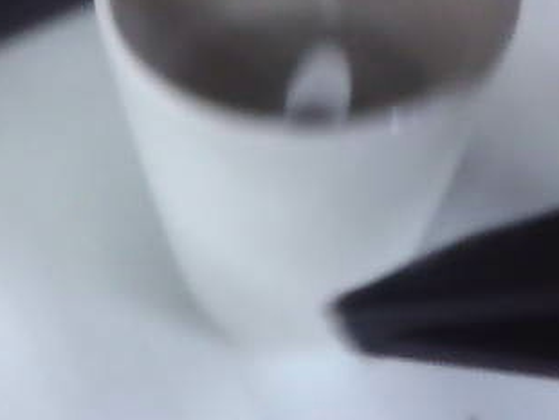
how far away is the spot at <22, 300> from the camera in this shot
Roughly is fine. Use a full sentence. From the lens, the spot at <22, 300> is about 26cm away.
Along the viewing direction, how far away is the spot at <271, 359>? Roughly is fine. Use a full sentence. The photo places the spot at <271, 359> at a depth of 25cm.
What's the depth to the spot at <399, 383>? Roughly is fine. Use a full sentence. The estimated depth of the spot at <399, 383> from the camera is 25cm.
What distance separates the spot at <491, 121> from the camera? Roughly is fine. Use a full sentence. By my estimate, the spot at <491, 121> is 30cm from the camera.
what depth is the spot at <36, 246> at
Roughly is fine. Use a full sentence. The camera depth at the spot at <36, 246> is 27cm.
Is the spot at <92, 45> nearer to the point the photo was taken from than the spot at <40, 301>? No
